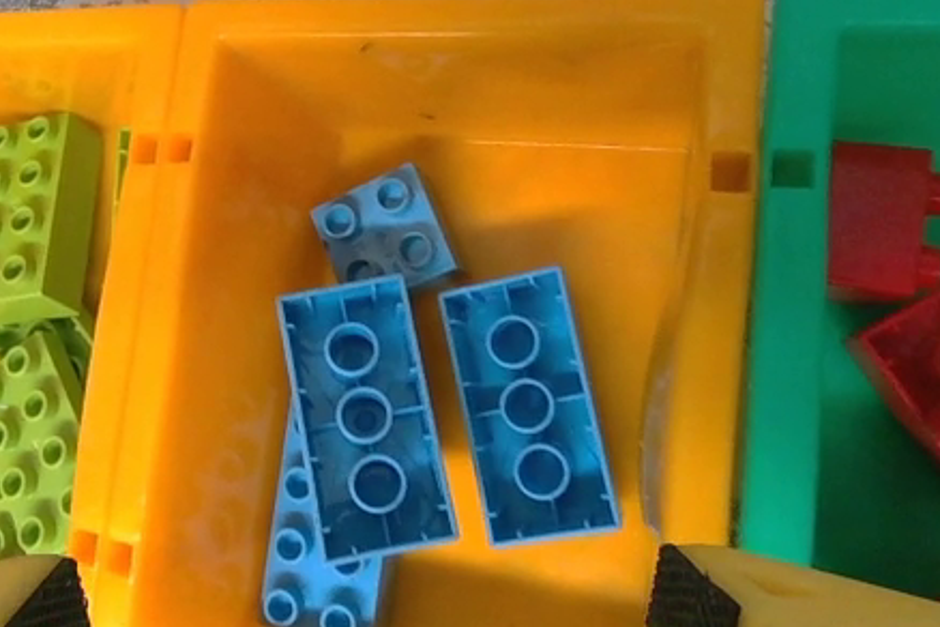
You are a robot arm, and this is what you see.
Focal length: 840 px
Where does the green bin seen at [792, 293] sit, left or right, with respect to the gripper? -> right
